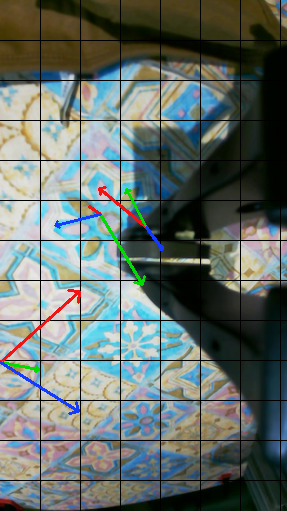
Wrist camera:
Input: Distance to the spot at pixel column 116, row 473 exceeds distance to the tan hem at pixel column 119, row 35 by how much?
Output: 7.7 inches
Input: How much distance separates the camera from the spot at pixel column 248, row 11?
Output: 4.3 inches
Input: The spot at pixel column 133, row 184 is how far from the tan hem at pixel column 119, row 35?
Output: 3.0 inches
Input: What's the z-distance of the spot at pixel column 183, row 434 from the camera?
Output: 11.2 inches
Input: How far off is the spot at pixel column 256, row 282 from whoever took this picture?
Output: 7.7 inches
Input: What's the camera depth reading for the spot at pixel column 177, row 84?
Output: 5.0 inches
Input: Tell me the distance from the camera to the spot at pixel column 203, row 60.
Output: 4.8 inches
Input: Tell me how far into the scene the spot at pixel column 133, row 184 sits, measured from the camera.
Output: 5.8 inches
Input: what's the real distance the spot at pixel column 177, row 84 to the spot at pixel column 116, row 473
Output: 18.1 inches
